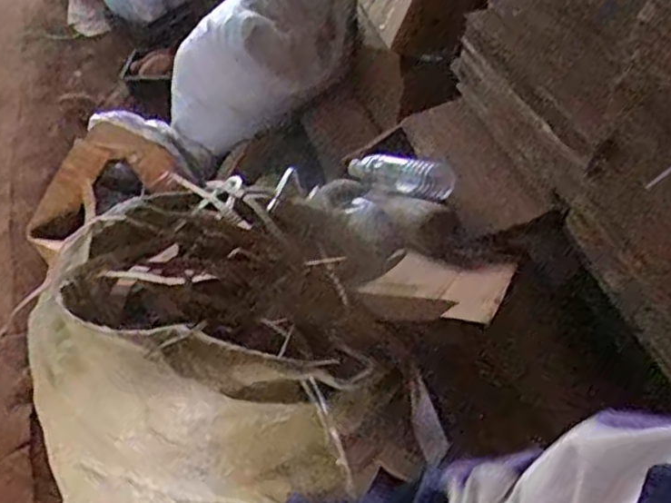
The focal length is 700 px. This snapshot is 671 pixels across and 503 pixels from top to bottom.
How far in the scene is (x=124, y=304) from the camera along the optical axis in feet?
2.485

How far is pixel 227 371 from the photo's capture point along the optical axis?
699mm

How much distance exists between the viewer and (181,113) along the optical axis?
6.802 feet

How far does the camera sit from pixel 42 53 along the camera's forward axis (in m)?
2.476

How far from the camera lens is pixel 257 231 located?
2.928 ft

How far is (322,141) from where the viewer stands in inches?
78.19

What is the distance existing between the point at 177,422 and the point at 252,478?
0.136 m

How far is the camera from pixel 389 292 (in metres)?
0.886

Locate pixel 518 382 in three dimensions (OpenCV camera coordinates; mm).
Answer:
(239, 172, 916)

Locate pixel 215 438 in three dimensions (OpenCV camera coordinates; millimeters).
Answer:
(-123, 192, 726)

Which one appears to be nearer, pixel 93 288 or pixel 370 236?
pixel 93 288

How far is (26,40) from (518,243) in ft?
6.876

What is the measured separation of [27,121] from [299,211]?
1.641m

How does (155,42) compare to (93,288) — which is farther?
(155,42)

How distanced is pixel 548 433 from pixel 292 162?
4.305ft

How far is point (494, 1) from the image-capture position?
107.7 centimetres

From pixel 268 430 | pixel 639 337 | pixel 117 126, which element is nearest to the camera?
pixel 268 430

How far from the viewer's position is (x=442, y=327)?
88.3 cm

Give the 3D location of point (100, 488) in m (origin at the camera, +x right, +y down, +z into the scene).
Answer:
(-0.276, 0.278, 0.832)

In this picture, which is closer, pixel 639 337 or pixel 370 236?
pixel 639 337

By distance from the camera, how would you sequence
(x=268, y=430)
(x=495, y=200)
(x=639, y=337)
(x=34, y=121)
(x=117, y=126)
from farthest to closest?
(x=34, y=121) > (x=117, y=126) > (x=495, y=200) > (x=639, y=337) > (x=268, y=430)

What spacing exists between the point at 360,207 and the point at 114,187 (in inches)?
44.64

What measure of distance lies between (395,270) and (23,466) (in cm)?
94.3
